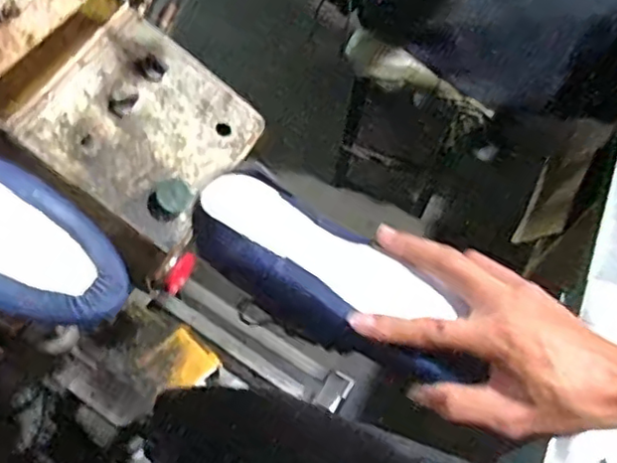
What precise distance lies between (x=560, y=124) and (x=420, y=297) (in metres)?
1.132

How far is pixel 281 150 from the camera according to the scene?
5.355ft

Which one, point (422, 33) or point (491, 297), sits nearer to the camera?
point (491, 297)

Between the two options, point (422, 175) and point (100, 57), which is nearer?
point (100, 57)

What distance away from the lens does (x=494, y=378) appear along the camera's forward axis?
39.5 centimetres

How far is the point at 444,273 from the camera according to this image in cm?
43.1

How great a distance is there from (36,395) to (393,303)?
39.1cm

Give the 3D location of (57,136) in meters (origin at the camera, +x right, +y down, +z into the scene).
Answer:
(-0.279, -0.105, 0.688)

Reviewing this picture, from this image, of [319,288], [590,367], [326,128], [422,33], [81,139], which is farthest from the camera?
[326,128]

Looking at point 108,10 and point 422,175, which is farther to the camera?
point 422,175

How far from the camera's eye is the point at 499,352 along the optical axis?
378 millimetres

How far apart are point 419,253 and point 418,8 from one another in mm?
1001

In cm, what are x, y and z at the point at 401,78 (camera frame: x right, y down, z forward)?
(18.5, -30.4, 126.6)

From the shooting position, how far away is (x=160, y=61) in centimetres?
76.3

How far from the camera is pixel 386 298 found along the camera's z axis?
17.68 inches

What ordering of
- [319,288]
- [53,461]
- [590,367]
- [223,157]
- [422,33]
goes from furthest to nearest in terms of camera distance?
[422,33]
[223,157]
[53,461]
[319,288]
[590,367]

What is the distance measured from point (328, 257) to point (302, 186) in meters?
1.198

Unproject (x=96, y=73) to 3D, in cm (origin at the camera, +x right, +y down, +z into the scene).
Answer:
(-24.7, -18.5, 72.4)

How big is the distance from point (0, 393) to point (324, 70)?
1.106 meters

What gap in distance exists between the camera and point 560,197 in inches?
60.12

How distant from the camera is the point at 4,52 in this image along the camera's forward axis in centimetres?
51.6

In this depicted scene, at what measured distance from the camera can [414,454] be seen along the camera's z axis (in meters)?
0.605

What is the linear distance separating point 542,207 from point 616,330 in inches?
29.67
